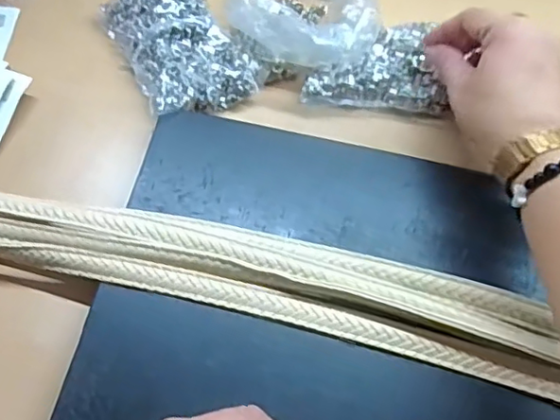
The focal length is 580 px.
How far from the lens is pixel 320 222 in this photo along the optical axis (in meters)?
0.410

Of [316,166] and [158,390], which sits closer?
[158,390]

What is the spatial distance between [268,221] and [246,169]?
44 millimetres

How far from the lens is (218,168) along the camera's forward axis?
16.47 inches

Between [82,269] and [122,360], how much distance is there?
0.066 meters

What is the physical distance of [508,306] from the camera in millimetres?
390

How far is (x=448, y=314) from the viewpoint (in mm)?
386

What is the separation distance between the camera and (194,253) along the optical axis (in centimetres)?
37.7

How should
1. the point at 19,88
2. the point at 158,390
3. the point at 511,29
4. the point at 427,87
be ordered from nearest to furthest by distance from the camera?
1. the point at 158,390
2. the point at 511,29
3. the point at 19,88
4. the point at 427,87

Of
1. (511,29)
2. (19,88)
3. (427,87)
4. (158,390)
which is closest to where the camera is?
(158,390)

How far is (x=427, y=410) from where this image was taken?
36.7 centimetres

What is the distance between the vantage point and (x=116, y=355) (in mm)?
351

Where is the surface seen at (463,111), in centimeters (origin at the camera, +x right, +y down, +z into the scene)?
(11.4, -6.3, 39.9)

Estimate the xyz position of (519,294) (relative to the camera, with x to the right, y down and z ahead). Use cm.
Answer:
(14.3, 5.2, 39.2)

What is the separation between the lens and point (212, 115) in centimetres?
45.3

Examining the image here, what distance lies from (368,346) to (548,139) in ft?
0.513

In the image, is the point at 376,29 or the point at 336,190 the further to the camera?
the point at 376,29

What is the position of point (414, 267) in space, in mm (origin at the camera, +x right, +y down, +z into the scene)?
(83, 37, 397)

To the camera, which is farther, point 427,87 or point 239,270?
point 427,87

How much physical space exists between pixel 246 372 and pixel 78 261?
129 mm

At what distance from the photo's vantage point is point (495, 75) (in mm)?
385

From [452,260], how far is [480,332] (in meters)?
0.048

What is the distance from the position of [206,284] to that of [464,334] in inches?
6.32
